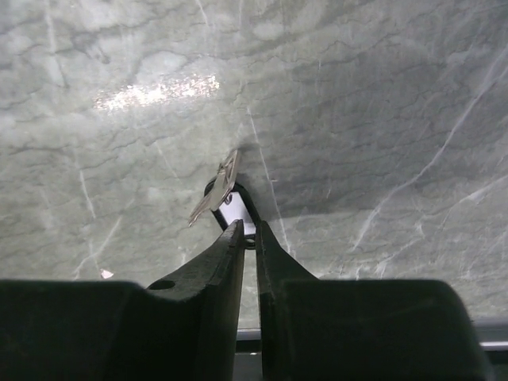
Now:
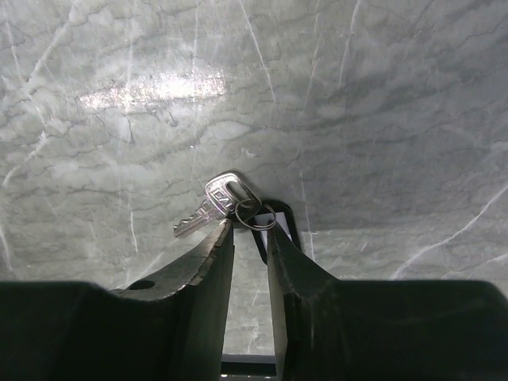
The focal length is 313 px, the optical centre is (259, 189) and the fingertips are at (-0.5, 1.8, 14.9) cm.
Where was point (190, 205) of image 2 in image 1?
[139, 158]
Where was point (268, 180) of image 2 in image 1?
[216, 120]
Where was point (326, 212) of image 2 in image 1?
[283, 154]
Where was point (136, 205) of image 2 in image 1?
[84, 163]
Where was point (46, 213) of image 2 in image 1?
out of view
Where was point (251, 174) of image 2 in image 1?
[196, 114]
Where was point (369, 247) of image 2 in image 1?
[334, 193]
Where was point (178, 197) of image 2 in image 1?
[126, 148]
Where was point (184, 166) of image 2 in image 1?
[125, 110]
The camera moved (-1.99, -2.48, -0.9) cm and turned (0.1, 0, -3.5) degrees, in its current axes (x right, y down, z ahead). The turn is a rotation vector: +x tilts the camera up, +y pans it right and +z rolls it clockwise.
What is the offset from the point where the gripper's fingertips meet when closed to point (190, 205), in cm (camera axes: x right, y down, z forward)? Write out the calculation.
Same point in image 1: (139, 158)
Lens distortion: small
Corrected for the turn = (139, 158) rotated by (-0.1, 0, 3.5) degrees = (141, 151)
Disparity in y = 151 − 205 = -54 px
Pixels from centre = 151 − 189 = -38 px
Depth = (focal length × move down − pixels from centre × move ahead) / disparity = (313 × (-2.48) − (-38) × (-0.9)) / (-54) = (-776.24 − 34.2) / (-54) = -810.44 / (-54) = 15.0 cm
Right of the camera = (x − centre x) × depth / focal length = (190 − 259) × 15.0 / 313 = -3.3 cm
Down from the camera = (y − centre y) × depth / focal length = (205 − 189) × 15.0 / 313 = 0.8 cm
From the fingertips = (right, down, depth) − fingertips = (-3.3, 0.8, 15.0) − (-0.5, 1.8, 14.9) = (-2.8, -1.0, 0.1) cm
If I closed now, would that point be between the fingertips? maybe
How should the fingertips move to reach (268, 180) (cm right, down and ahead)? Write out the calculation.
Same point in image 1: (216, 120)
Lens distortion: small
Corrected for the turn = (216, 120) rotated by (-0.1, 0, 3.5) degrees = (220, 118)
Disparity in y = 118 − 180 = -62 px
Pixels from centre = 118 − 189 = -71 px
Depth = (focal length × move down − pixels from centre × move ahead) / disparity = (313 × (-2.48) − (-71) × (-0.9)) / (-62) = (-776.24 − 63.9) / (-62) = -840.14 / (-62) = 13.6 cm
Right of the camera = (x − centre x) × depth / focal length = (268 − 259) × 13.6 / 313 = 0.4 cm
Down from the camera = (y − centre y) × depth / focal length = (180 − 189) × 13.6 / 313 = -0.4 cm
From the fingertips = (right, down, depth) − fingertips = (0.4, -0.4, 13.6) − (-0.5, 1.8, 14.9) = (0.9, -2.2, -1.3) cm
If I closed now, would that point be between the fingertips? no
